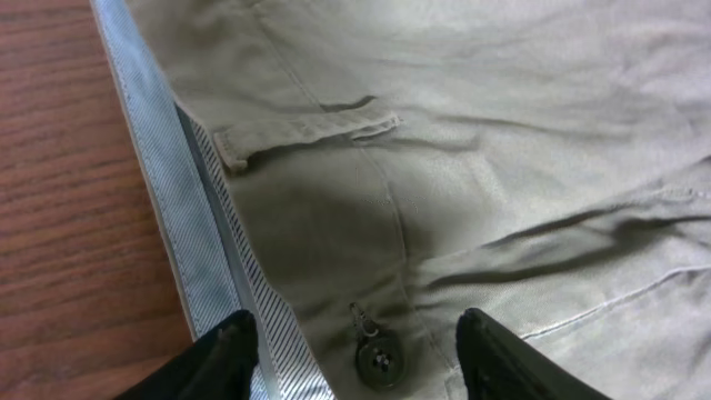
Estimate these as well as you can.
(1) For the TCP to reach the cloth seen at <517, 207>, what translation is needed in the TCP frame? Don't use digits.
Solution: Right: seven centimetres; up: zero centimetres; forward: six centimetres.
